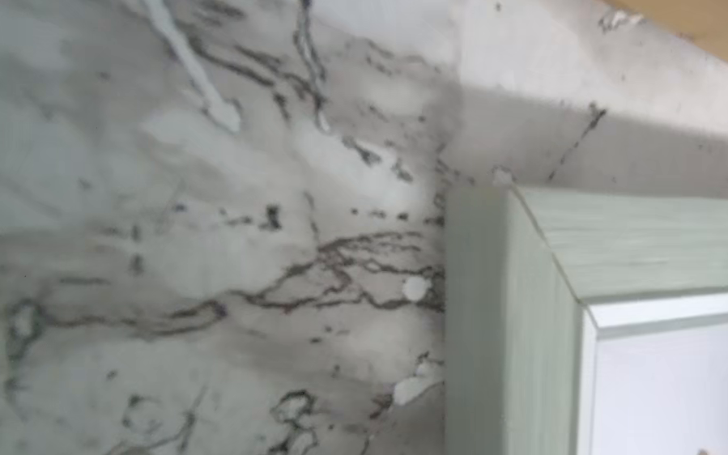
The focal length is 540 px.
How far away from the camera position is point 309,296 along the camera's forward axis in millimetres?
84

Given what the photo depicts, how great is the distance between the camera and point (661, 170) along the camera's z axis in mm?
99

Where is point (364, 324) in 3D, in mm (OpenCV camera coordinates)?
(0, 14, 83)

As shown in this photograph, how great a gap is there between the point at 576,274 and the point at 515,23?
0.040 meters

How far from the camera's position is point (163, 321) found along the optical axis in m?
0.072

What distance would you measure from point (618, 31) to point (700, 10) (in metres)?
0.014

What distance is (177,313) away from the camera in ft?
0.238

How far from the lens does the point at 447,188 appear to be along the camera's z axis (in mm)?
89

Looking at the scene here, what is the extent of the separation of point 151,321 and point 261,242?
17 mm

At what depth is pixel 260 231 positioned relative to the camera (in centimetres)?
8.2

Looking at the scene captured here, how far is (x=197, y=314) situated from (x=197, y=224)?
0.040 feet

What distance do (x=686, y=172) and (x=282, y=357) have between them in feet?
0.275

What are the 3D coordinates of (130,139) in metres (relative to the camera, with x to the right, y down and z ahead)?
(-0.027, -0.009, 0.077)

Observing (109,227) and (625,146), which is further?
(625,146)

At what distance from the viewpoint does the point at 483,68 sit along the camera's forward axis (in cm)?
9.0

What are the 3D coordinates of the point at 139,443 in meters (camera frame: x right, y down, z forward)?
(-0.027, 0.026, 0.072)

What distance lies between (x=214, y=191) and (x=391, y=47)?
0.032 m

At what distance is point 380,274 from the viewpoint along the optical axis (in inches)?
3.42

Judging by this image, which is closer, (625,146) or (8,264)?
(8,264)

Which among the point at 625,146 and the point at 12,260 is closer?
the point at 12,260

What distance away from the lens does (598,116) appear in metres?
0.094
